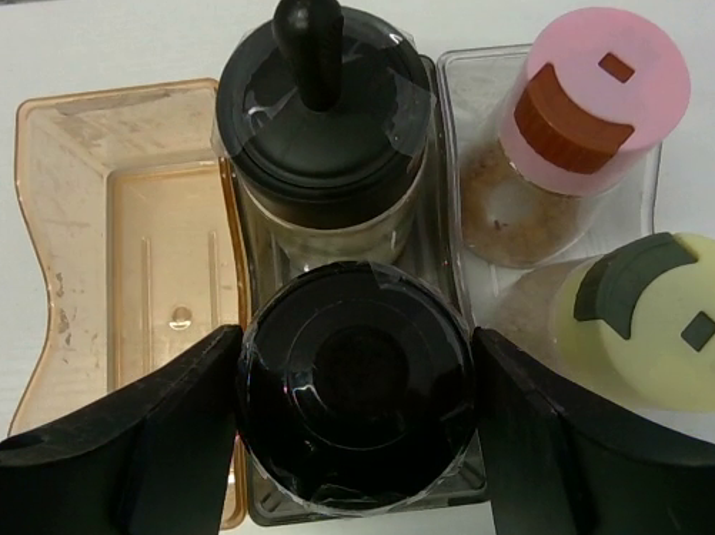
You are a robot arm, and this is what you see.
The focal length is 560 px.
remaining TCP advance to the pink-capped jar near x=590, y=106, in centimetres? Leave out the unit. 5.1
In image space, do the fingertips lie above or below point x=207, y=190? below
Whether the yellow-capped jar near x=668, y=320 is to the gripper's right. yes
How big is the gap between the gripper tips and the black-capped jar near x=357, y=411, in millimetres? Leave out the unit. 34
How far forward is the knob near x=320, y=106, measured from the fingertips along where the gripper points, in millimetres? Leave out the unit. 47
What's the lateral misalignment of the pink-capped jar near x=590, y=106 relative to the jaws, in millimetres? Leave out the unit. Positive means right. 64
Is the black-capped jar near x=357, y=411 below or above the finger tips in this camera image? below
